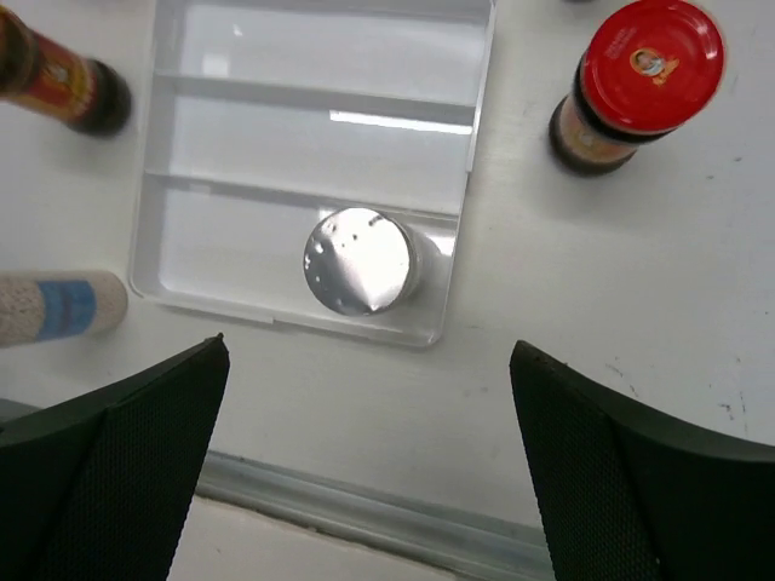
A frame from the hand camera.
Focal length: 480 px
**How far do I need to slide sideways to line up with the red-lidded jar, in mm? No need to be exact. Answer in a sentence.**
The lateral offset of the red-lidded jar from the gripper fingertips is 131 millimeters right.

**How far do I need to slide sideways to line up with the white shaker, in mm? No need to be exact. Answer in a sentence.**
The lateral offset of the white shaker from the gripper fingertips is 9 millimeters left.

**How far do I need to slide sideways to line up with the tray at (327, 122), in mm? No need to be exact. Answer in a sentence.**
The lateral offset of the tray from the gripper fingertips is 46 millimeters left.

